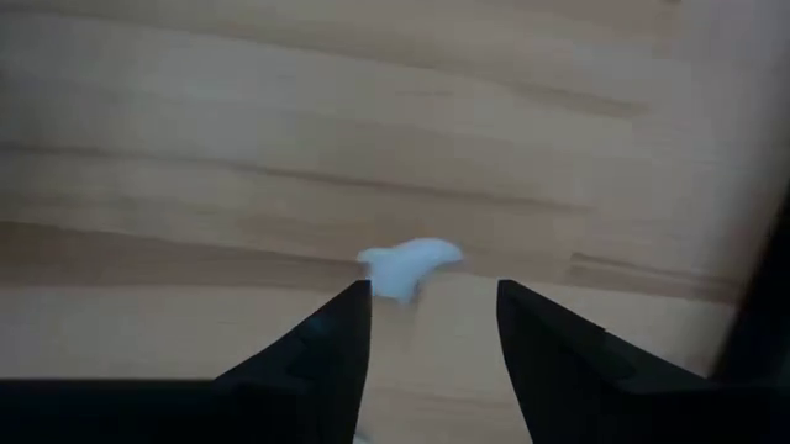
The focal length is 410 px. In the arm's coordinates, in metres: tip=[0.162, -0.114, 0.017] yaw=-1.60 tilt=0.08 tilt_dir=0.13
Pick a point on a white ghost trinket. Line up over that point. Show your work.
White ghost trinket: pixel (410, 264)
Spot straight below the gripper: (428, 255)
Error right in the image ≈ -0.006 m
Error up in the image ≈ -0.004 m
Image right, in the arm's axes = (cos(yaw), sin(yaw)) = (cos(-1.60), sin(-1.60)) = (-0.029, -1.000)
Image up, in the arm's axes = (-sin(yaw), cos(yaw)) = (1.000, -0.029)
Move = error right × image right + error up × image up = -0.006 × (-0.029, -1.000) + (-0.004) × (1.000, -0.029) = (-0.004, 0.006) m
New position = tip + move = (0.162, -0.114) + (-0.004, 0.006) = (0.158, -0.108) m
Length of the move = √((-0.004)² + 0.006²) = 0.007 m
Already lined up (within 0.02 m)? 0.007 < 0.02, so yes
